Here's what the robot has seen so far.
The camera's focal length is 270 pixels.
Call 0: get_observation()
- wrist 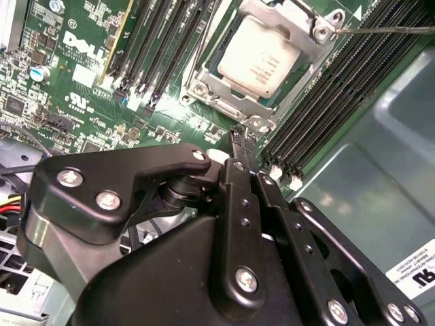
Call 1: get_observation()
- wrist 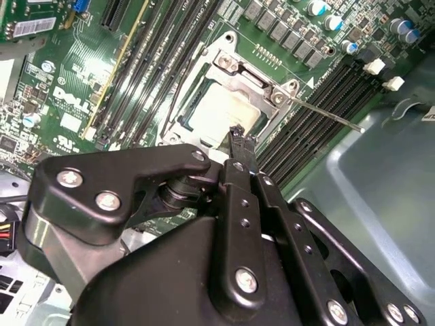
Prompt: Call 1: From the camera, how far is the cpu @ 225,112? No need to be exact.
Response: 19 centimetres

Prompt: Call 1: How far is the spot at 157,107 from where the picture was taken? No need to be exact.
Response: 20 centimetres

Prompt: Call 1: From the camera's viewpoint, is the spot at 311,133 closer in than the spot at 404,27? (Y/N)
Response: N

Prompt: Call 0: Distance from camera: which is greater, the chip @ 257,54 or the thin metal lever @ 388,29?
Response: the chip

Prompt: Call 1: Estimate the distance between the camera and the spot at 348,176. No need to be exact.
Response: 20 centimetres

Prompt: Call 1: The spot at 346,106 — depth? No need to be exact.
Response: 20 centimetres

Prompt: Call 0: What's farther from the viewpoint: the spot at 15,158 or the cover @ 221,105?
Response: the spot at 15,158

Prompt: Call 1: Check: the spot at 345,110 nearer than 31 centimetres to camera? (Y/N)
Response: Y

